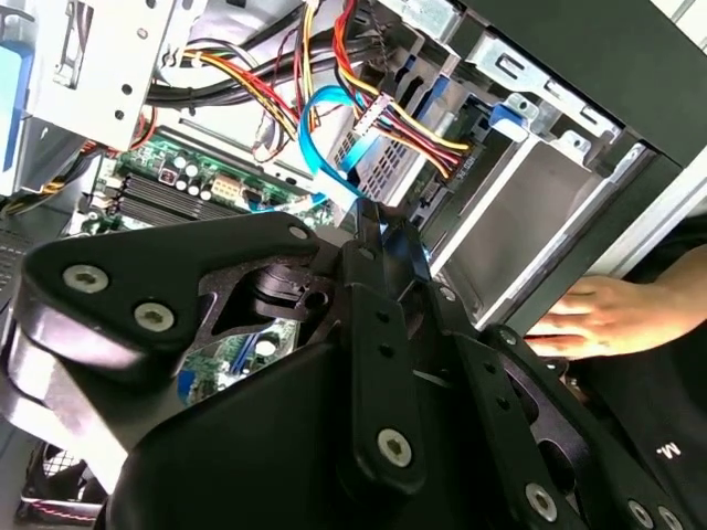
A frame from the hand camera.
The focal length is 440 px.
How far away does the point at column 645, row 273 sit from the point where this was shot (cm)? Roughly 51.3 centimeters from the viewpoint.
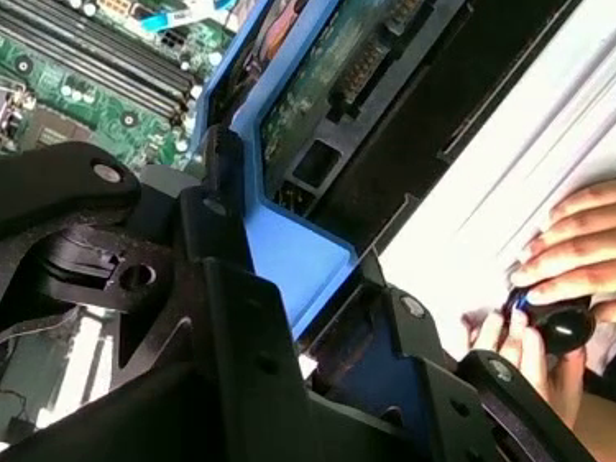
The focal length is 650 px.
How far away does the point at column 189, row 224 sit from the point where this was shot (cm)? Roughly 11.1 centimeters from the viewpoint.
